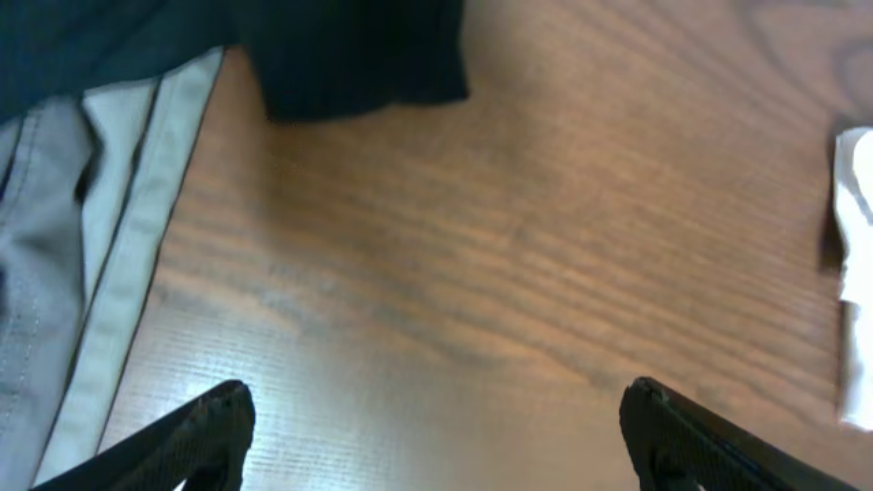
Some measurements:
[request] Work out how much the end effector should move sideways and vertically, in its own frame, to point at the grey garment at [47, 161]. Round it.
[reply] left: 13 cm; up: 3 cm
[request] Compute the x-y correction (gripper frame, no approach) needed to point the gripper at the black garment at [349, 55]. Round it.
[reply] left: 4 cm; up: 6 cm
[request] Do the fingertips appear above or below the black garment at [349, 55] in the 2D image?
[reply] below
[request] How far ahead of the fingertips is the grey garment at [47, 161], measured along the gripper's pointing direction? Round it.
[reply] about 8 cm
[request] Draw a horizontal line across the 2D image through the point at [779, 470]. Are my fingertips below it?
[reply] no
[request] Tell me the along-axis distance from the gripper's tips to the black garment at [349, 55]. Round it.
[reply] about 13 cm
